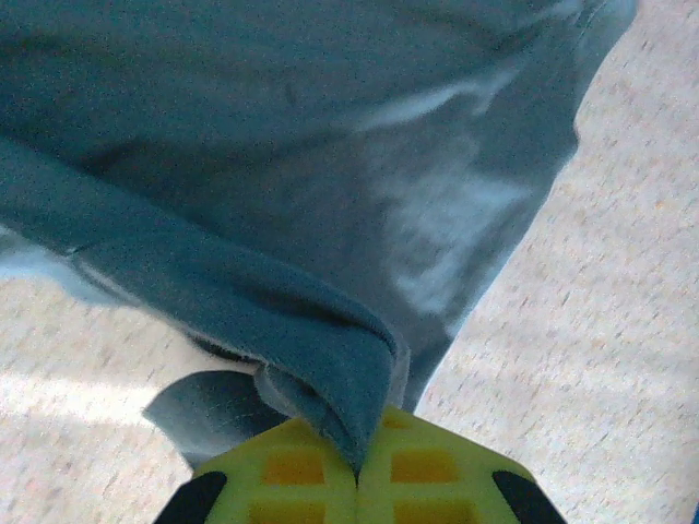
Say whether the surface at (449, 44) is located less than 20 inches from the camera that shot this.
yes
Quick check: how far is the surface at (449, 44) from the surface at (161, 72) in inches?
5.8
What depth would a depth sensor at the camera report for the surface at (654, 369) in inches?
12.6
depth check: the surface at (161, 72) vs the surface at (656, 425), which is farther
surface at (656, 425)
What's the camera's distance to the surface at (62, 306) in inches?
7.9
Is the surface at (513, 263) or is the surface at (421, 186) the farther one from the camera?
surface at (513, 263)
